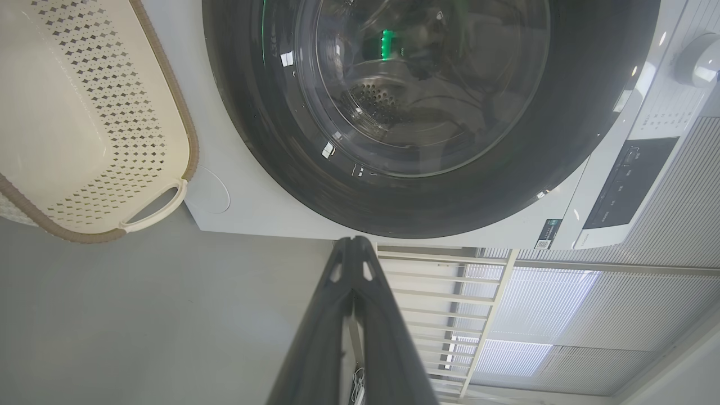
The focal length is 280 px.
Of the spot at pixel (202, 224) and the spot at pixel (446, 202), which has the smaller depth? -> spot at pixel (446, 202)
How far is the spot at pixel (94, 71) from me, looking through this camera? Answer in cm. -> 34.2
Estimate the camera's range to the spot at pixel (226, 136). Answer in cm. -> 41.3
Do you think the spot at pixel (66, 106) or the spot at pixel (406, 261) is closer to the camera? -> spot at pixel (66, 106)
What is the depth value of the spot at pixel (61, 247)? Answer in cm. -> 33.6
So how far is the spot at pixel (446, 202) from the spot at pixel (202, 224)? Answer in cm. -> 47.5
